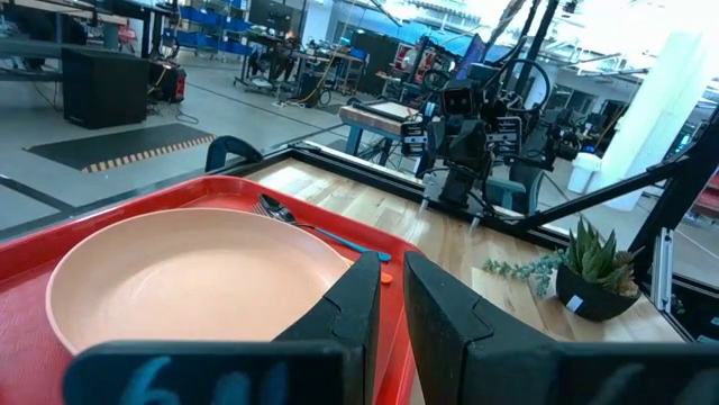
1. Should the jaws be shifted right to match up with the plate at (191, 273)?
No
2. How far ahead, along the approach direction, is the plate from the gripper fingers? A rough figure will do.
214 millimeters.
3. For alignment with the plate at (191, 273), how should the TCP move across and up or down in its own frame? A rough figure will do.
Left 178 millimeters, down 129 millimeters.
